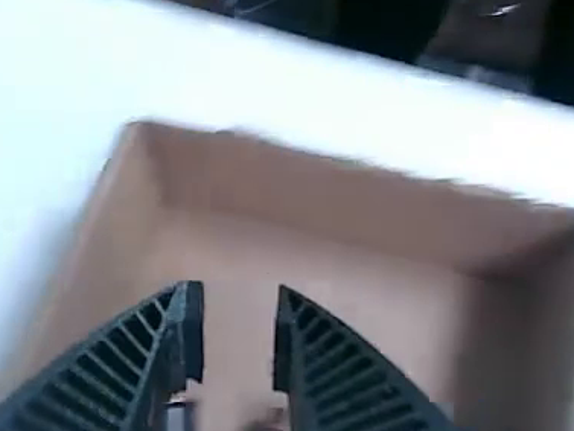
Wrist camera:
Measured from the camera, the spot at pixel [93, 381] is 4.0 inches away.
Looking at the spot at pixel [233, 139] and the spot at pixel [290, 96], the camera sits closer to the spot at pixel [233, 139].
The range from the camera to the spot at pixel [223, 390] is 9.2 inches.
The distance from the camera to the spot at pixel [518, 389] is 9.2 inches.
